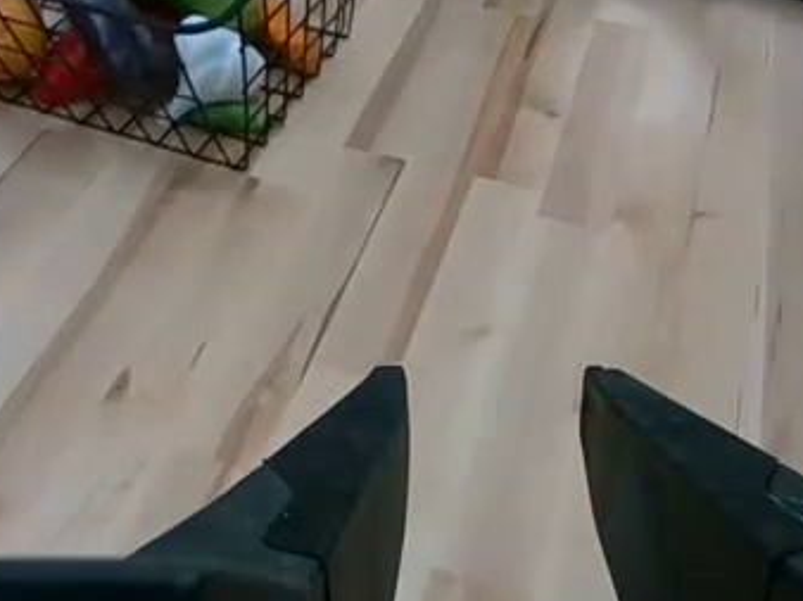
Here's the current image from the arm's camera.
Report the depth value at the eggplant at (127,41). (in cm) 47.6 centimeters
What vertical offset, in the gripper frame, lies between the eggplant at (127,41) and the gripper's approach axis (cm)? 2.3 centimeters up
Is the eggplant at (127,41) right of the gripper or left of it? Left
